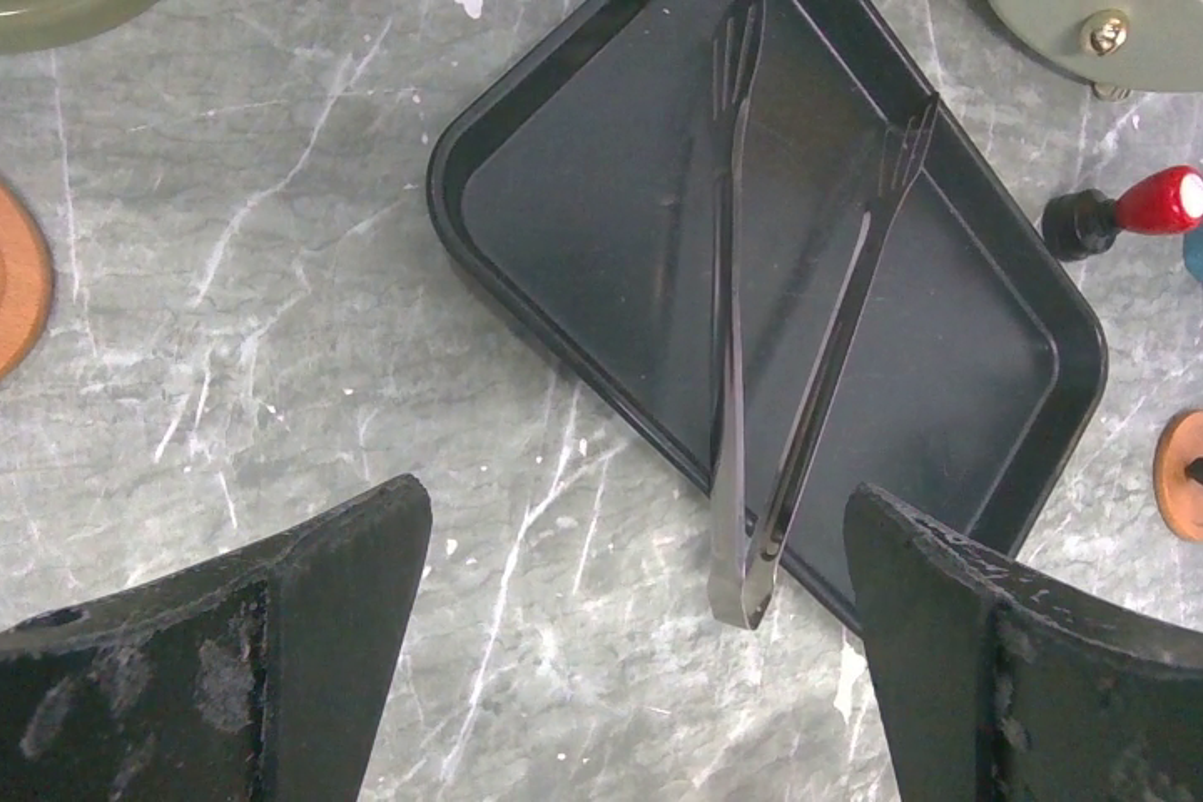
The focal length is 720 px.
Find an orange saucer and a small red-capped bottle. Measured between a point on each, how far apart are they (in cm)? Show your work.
Orange saucer: at (1198, 435), depth ≈ 49.4 cm
Small red-capped bottle: at (1158, 208), depth ≈ 38.0 cm
Difference in the image plane ≈ 16.5 cm
Depth difference = 49.4 − 38.0 = 11.4 cm
Distance = √(difference in the image plane² + depth difference²) = √(16.5² + 11.4²) = 20.1 cm
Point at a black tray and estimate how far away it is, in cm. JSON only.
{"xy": [568, 167], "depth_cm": 31.0}
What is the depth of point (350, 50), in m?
0.275
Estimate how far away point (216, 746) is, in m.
0.079
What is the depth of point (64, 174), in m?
0.237
